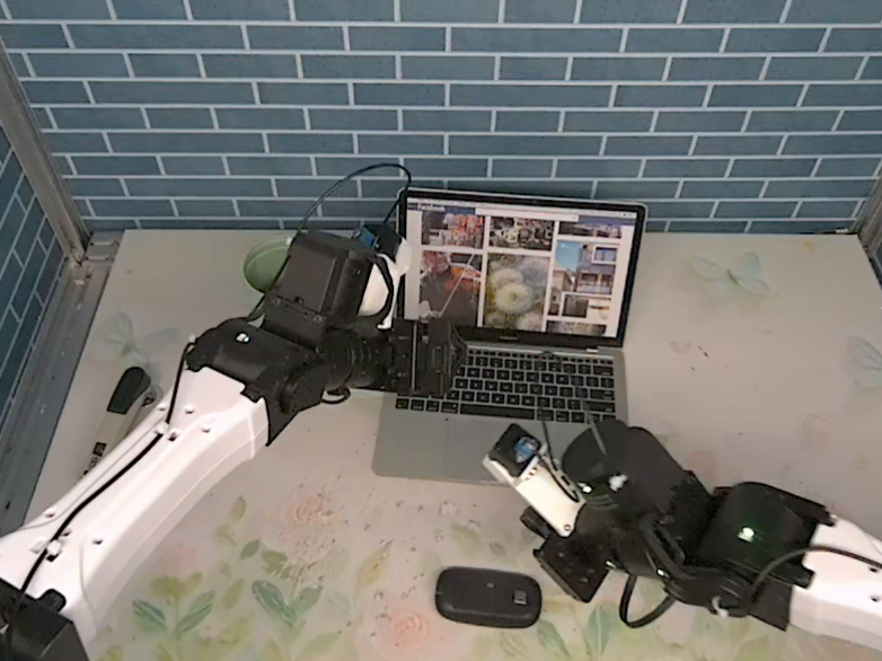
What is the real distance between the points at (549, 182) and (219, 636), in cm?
73.0
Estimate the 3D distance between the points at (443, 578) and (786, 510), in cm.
43.4
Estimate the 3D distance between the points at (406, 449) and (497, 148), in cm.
42.7
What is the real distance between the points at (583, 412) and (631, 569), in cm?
41.7
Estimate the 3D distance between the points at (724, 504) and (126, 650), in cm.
63.3
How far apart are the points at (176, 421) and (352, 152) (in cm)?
69.8
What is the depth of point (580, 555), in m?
0.669
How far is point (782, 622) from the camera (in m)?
0.529
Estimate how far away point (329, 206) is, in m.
1.236
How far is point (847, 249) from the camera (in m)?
1.245
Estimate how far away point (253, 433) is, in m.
0.551
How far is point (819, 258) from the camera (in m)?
1.234
